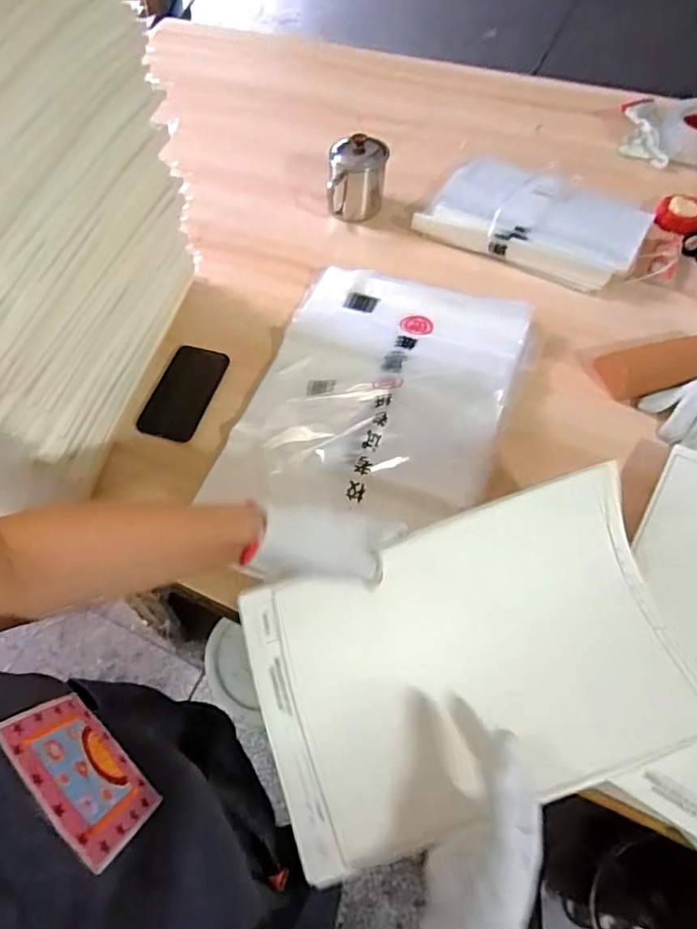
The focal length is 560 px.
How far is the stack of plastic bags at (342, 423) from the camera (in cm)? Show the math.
Endpoints: (231, 427), (483, 488)
Actual size: about 32.2 cm
Apparent size = sqrt((483 - 231)^2 + (488 - 427)^2) = 259 px
Distance = focal length * actual size / apparent size = 560 * 32.2 / 259 = 69.6 cm
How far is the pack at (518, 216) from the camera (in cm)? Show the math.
Endpoints: (436, 191), (637, 261)
Actual size: about 31.8 cm
Apparent size = sqrt((637 - 436)^2 + (261 - 191)^2) = 213 px
Distance = focal length * actual size / apparent size = 560 * 31.8 / 213 = 83.6 cm
